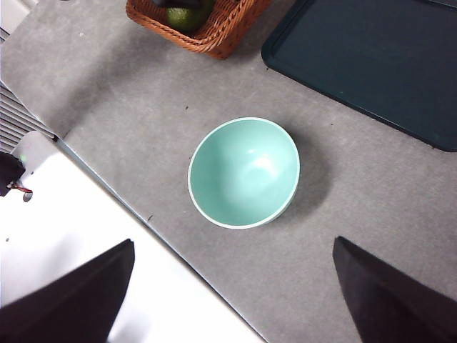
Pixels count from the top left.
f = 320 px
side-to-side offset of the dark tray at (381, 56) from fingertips Right 17.1 cm.
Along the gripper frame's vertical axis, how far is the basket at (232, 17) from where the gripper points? Up 10.4 cm.
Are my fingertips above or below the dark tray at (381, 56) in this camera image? Below.
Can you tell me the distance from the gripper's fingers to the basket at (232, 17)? 35.0 cm.
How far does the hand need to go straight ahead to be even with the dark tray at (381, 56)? 29.5 cm.
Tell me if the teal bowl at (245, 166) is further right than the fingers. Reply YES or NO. YES.
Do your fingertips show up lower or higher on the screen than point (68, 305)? Higher.
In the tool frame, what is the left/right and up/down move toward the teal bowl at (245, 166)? Right 1.3 cm, then down 6.3 cm.
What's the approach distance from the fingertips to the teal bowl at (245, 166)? 25.8 cm.
